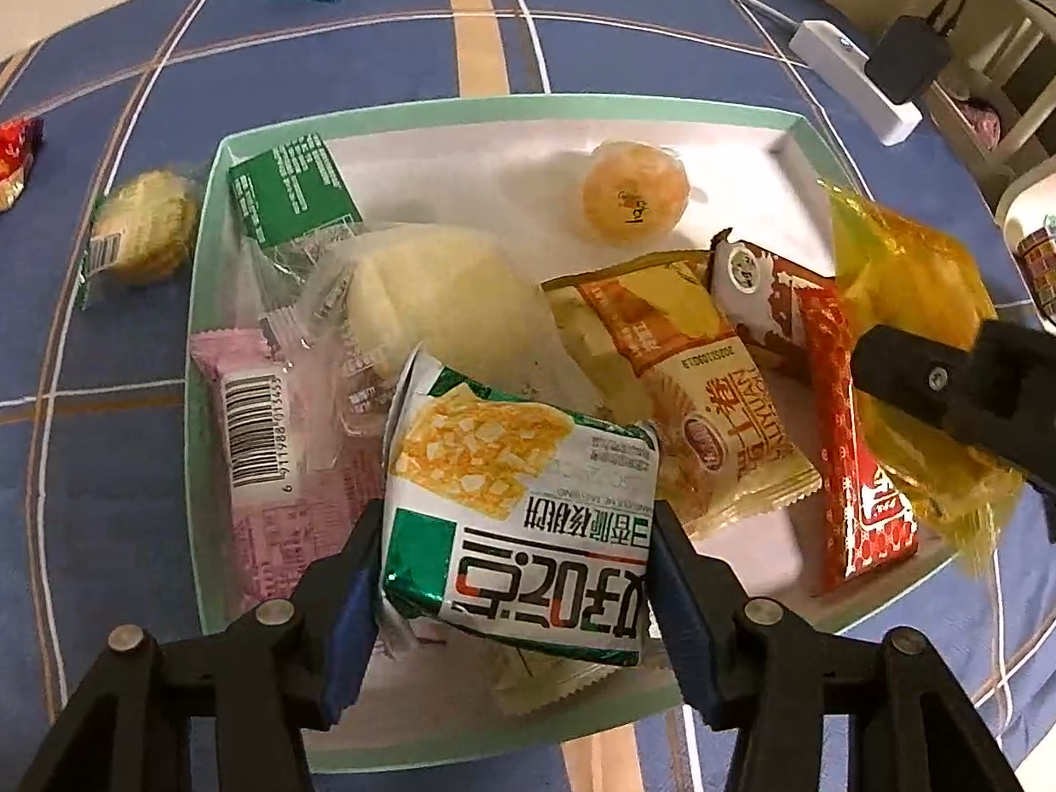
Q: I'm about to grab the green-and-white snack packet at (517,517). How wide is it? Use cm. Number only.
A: 5.4
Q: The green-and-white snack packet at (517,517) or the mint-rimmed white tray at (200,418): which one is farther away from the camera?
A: mint-rimmed white tray
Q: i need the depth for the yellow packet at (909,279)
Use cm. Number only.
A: 11.0
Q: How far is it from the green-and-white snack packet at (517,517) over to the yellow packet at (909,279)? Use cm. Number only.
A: 12.0
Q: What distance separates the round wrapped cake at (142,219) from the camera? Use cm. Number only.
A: 17.4
